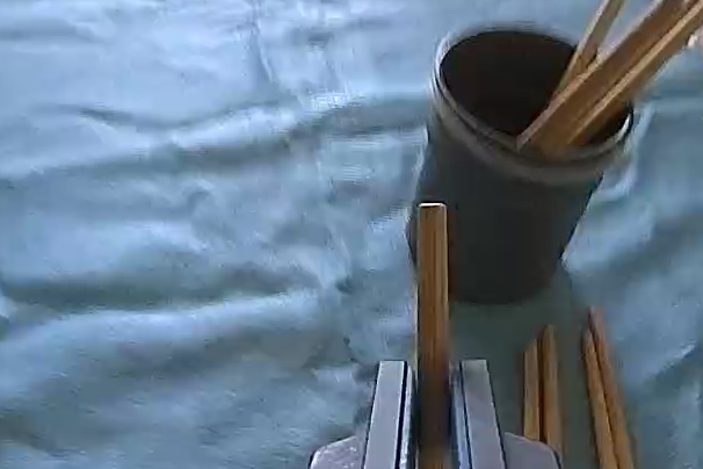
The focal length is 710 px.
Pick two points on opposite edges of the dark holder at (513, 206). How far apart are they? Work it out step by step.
Physical span ≈ 12.1 cm
Edges: (500, 302), (543, 33)
Span in pixels = √((543 - 500)² + (302 - 33)²) = 272 px
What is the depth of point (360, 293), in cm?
31.8
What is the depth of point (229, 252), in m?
0.32
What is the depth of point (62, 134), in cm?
35.8
